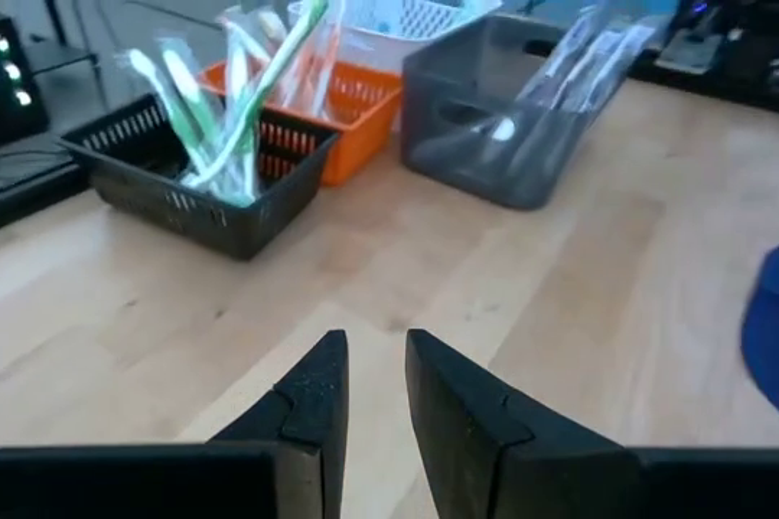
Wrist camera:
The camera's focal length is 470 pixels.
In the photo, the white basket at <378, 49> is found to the right of the gripper.
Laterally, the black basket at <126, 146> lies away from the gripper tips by 162 millimeters to the left.
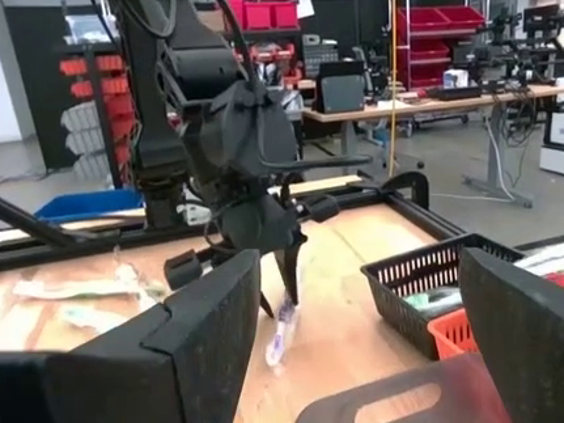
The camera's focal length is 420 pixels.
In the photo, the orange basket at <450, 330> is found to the right of the gripper.
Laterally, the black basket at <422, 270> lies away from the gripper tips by 100 millimeters to the right.
